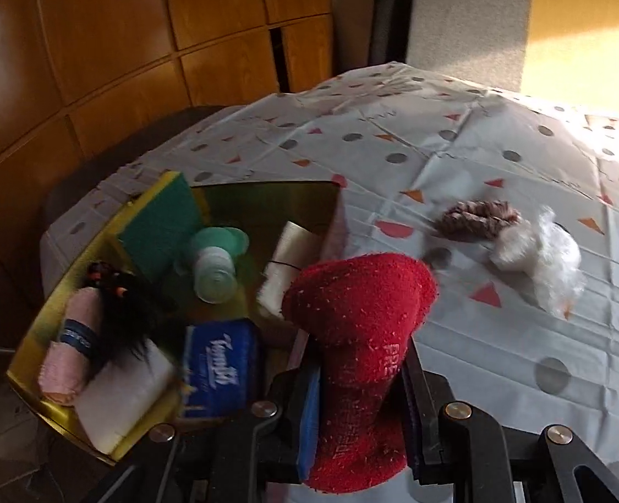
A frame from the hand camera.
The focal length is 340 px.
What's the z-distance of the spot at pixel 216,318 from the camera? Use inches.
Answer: 11.0 in.
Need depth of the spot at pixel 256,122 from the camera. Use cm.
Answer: 64.2 cm.
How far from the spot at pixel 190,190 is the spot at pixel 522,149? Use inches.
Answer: 18.5 in.
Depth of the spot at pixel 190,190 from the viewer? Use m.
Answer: 0.351 m.
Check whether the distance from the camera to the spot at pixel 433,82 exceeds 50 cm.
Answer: Yes.
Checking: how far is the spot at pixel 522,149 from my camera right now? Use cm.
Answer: 42.9 cm.
